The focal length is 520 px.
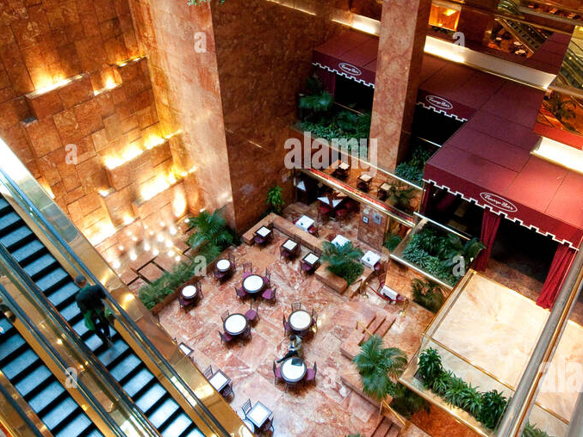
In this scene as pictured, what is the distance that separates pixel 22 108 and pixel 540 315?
1029cm

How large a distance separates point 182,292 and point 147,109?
4380mm

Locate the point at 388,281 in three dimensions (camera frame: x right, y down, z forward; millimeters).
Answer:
(2082, 1318, 10824)

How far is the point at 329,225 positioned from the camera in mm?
12765

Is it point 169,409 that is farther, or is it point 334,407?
point 334,407

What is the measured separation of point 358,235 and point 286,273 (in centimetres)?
196

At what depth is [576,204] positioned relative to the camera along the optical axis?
7.64 metres

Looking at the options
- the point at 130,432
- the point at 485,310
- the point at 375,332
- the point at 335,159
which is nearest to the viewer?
the point at 130,432

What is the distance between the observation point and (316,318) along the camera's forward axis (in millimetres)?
10703

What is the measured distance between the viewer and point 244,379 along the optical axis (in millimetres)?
9907

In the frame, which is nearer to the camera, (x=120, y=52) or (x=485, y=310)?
(x=485, y=310)

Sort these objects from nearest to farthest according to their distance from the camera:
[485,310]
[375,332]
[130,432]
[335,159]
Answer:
1. [130,432]
2. [485,310]
3. [375,332]
4. [335,159]

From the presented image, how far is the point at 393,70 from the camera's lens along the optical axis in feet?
31.3

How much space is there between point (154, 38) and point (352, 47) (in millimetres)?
4381

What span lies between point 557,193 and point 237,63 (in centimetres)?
654

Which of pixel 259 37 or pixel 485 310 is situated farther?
pixel 259 37

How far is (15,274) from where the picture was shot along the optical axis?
685cm

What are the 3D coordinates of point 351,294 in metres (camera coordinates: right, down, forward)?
(1.33, 1.62, 11.12)

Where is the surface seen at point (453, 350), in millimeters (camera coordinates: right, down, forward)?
(2584, 2080, 8096)

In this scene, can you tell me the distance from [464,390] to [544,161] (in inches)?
156

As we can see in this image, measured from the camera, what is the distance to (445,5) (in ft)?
34.9

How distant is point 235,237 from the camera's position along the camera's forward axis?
12755 mm

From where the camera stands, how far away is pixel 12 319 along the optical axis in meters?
6.63
